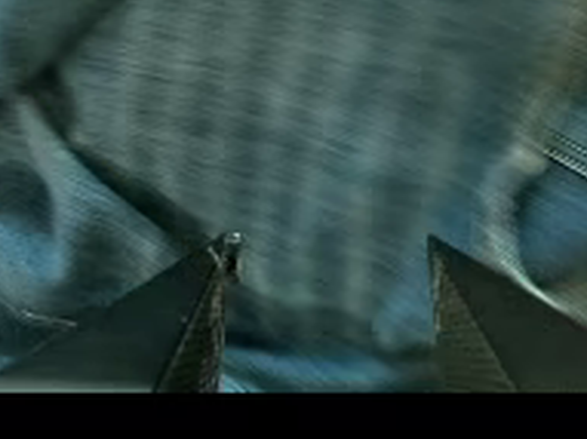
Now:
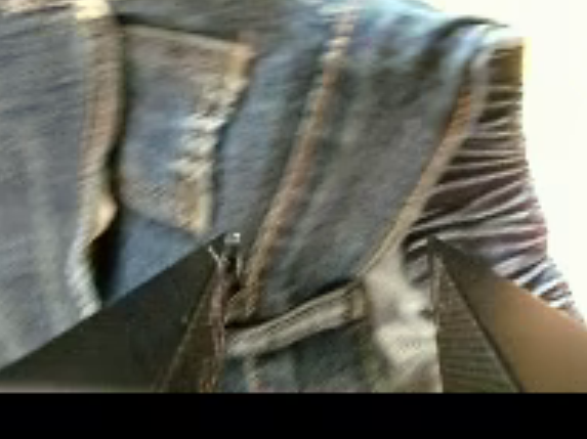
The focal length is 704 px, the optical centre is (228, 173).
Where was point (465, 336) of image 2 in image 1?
on the gripper
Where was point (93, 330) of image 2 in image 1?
on the gripper
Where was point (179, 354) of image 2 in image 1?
on the gripper
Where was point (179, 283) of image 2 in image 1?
on the gripper
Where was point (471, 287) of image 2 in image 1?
on the gripper
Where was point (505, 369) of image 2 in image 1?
on the gripper
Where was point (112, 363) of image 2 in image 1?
on the gripper
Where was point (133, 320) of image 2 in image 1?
on the gripper
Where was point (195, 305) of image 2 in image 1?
on the gripper
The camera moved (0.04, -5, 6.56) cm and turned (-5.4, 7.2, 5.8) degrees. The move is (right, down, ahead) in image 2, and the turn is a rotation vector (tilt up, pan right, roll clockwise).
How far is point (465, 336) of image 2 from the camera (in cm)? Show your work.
Match in image 1: it moves with the camera, so can't triangulate
Depth by eye: about 13.3 cm
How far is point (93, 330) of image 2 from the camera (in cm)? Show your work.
Match in image 1: it moves with the camera, so can't triangulate
Depth by eye: about 11.4 cm
